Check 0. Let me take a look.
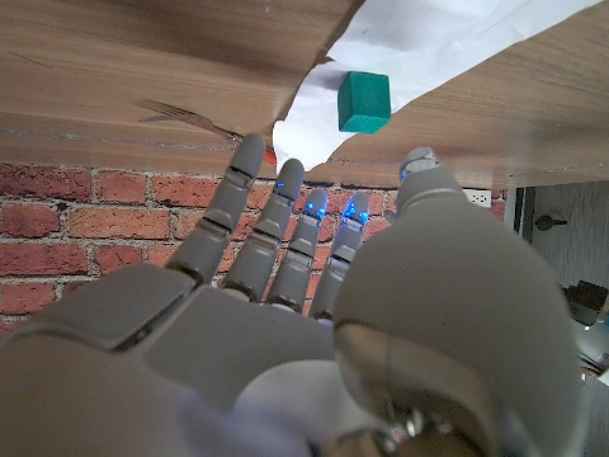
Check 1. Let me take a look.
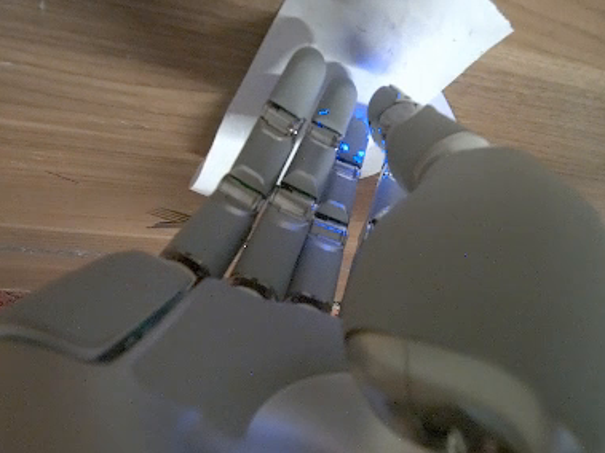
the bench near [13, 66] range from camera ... 16.7 cm.
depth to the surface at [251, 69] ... 15.9 cm.
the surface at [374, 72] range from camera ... 15.5 cm.
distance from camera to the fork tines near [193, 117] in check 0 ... 25.8 cm.
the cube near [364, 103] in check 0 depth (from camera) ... 17.3 cm.
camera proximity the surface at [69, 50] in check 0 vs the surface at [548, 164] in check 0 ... The surface at [69, 50] in check 0.
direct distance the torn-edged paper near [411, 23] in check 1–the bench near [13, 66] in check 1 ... 17.1 cm.
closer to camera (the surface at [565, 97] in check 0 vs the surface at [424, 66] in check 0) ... The surface at [424, 66] in check 0.
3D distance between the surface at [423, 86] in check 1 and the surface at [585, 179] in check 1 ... 17.1 cm.
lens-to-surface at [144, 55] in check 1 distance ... 15.7 cm.
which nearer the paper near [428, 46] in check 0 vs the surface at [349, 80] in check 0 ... The paper near [428, 46] in check 0.
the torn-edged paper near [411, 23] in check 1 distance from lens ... 13.3 cm.
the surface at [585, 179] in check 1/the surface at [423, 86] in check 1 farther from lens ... The surface at [585, 179] in check 1.
